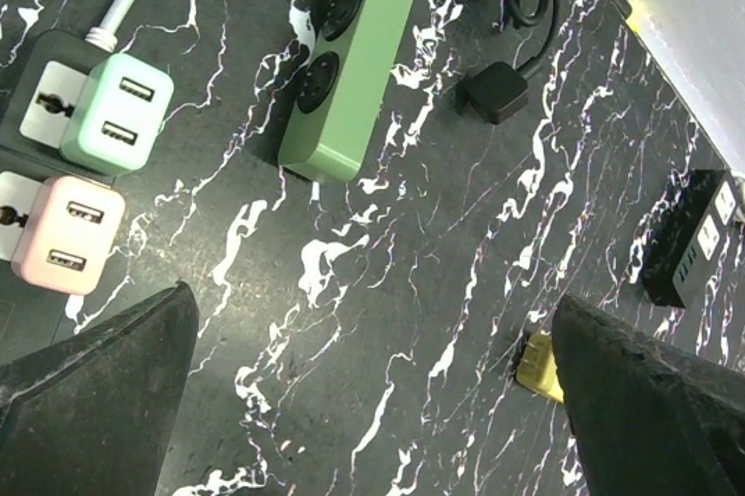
If a flashlight at the green power strip were aimed straight at the plug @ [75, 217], which way across the photo would its beam point, left or right? left
To crop the plug out of this picture while leaving the green power strip in, which edge, left or right, should the crop come from? left
